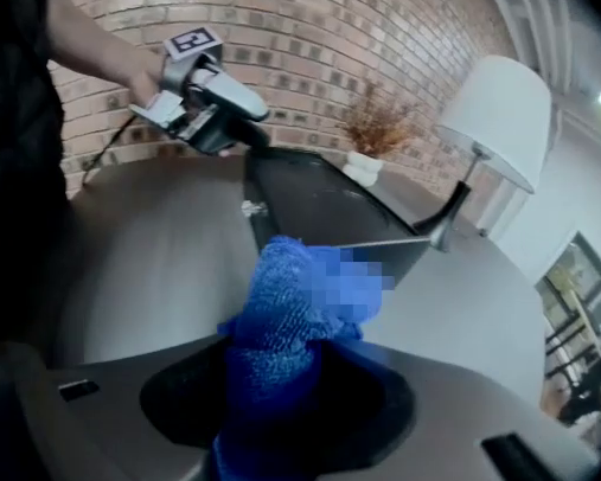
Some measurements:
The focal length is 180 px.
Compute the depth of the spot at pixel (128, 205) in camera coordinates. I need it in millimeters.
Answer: 215mm.
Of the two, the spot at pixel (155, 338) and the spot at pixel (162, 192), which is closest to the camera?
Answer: The spot at pixel (155, 338).
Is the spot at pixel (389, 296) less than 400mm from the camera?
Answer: Yes.
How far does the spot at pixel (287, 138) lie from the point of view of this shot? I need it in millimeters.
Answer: 612mm.
